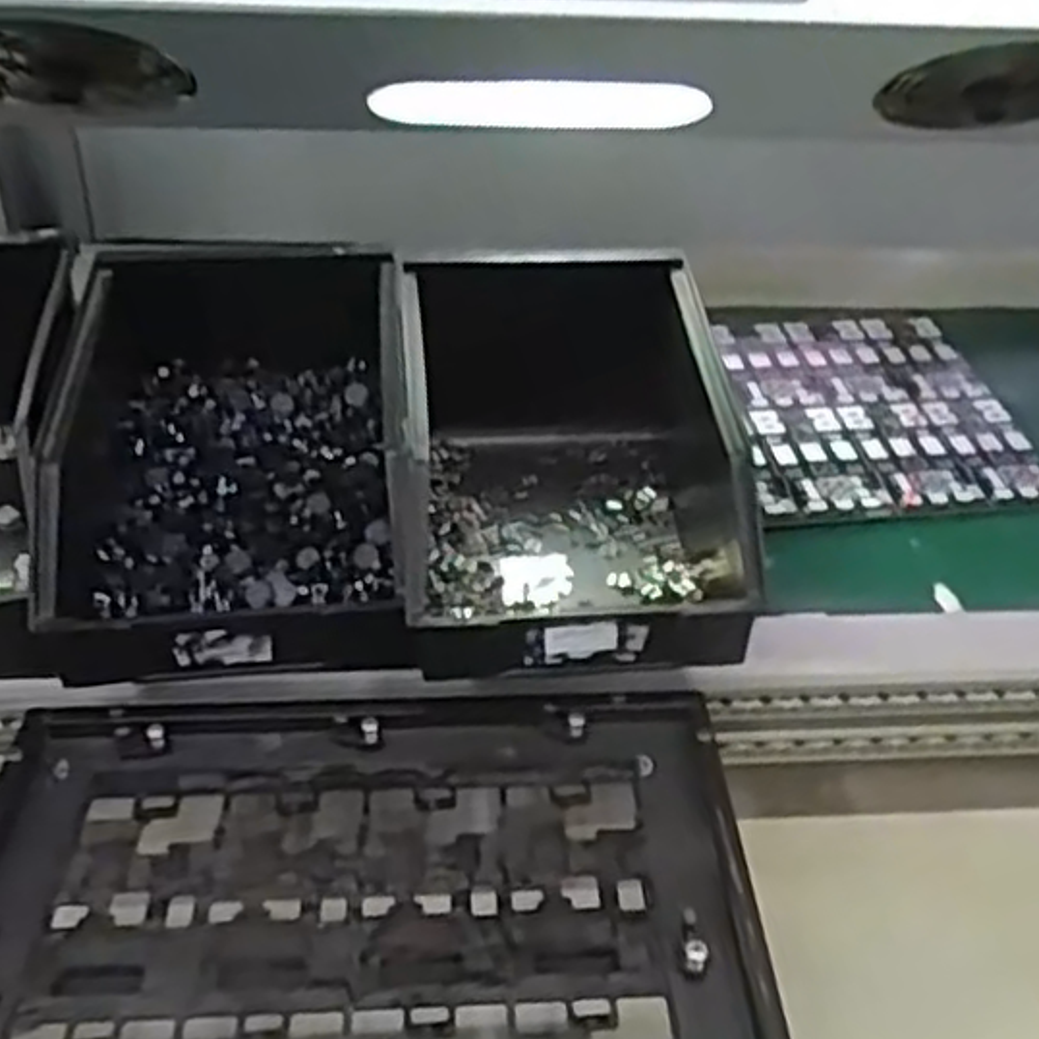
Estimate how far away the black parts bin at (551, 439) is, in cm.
59.0
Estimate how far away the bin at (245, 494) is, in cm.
58.3
